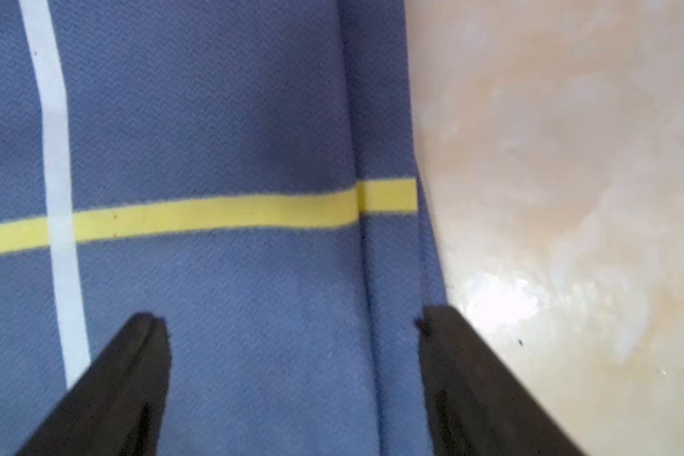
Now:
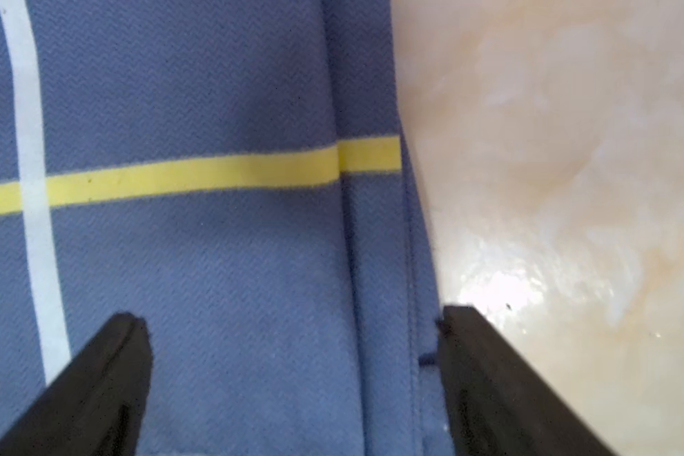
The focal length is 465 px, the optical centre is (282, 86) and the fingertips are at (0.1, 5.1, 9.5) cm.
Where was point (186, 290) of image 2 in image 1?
[208, 324]
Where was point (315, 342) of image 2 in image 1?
[334, 377]
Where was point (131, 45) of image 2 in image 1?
[158, 87]
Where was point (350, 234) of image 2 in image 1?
[368, 273]
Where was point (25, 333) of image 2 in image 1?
[51, 365]
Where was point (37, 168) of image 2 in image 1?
[64, 204]
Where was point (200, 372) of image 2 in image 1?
[221, 404]
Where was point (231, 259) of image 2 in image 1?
[252, 295]
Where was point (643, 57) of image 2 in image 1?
[650, 105]
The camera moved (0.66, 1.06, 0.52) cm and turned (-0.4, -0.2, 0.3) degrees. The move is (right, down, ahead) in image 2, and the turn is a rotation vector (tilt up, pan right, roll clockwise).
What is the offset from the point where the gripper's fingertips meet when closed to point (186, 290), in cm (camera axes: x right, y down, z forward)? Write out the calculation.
Match in image 1: (208, 324)
Lens distortion: small, but non-square pixels can throw off triangulation
Depth by eye ≈ 13.1 cm
Right of the camera ≈ -2.7 cm
Down from the camera ≈ 5.4 cm
Offset = (right, down, depth) − fingertips = (-2.7, 5.4, 13.1) − (0.1, 5.1, 9.5) = (-2.8, 0.3, 3.6) cm
Would closing now pinch that exact spot? no
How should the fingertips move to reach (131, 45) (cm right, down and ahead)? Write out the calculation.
Match in image 1: (158, 87)
Lens distortion: small
With the camera's turn undone = (158, 87) rotated by (0.4, 0.2, -0.3) degrees = (160, 84)
Parallax in y = 84 − 45 = 39 px
Pixels from centre = 84 − 86 = -2 px
Depth = (focal length × move down − pixels from centre × move ahead) / parallax = (465 × 1.06 − (-2) × 0.52) / 39 = (492.9 − (-1.04)) / 39 = 493.94 / 39 = 12.7 cm
Right of the camera = (x − centre x) × depth / focal length = (131 − 282) × 12.7 / 465 = -4.1 cm
Down from the camera = (y − centre y) × depth / focal length = (45 − 86) × 12.7 / 465 = -1.1 cm
Offset = (right, down, depth) − fingertips = (-4.1, -1.1, 12.7) − (0.1, 5.1, 9.5) = (-4.2, -6.2, 3.2) cm
Would closing now pinch that exact spot? no
